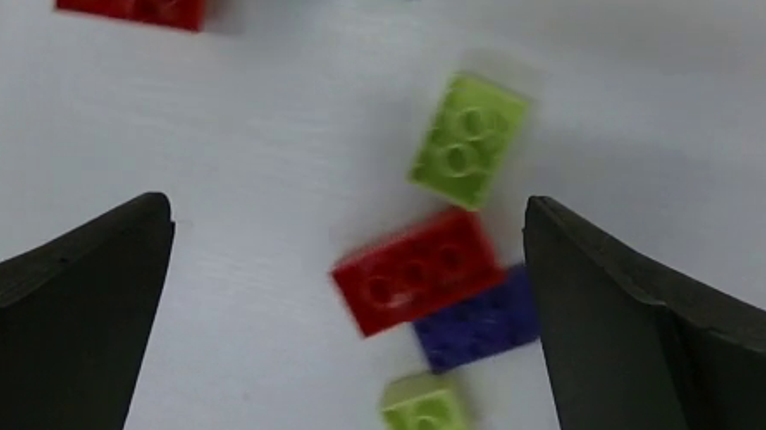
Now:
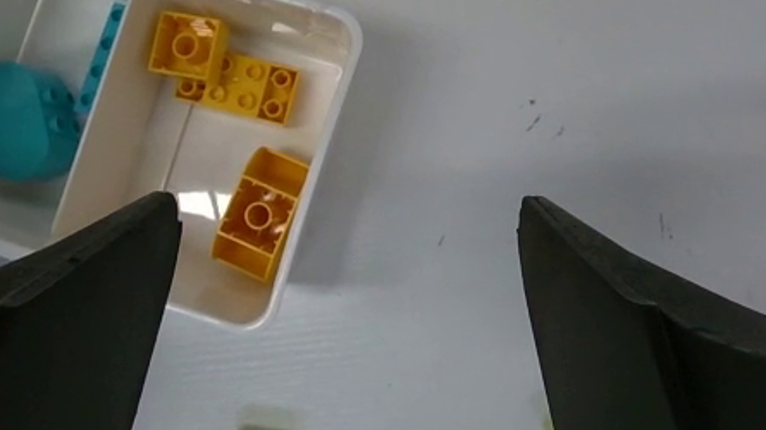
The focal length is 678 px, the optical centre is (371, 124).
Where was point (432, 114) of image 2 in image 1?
out of view
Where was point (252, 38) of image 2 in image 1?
out of view
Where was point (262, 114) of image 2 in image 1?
out of view
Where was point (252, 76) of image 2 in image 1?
out of view
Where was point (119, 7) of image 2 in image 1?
out of view
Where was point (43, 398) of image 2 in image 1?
on the gripper
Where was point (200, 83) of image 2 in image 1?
out of view
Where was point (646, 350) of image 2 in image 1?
on the gripper
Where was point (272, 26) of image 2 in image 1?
out of view
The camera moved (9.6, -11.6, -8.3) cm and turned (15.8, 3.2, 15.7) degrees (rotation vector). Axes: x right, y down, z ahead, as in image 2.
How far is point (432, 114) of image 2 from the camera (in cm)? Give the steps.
In image 1: out of view, so can't triangulate
Depth by eye ≈ 37.0 cm
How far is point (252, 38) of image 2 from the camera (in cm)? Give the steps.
In image 1: out of view, so can't triangulate
Depth by eye ≈ 36.6 cm
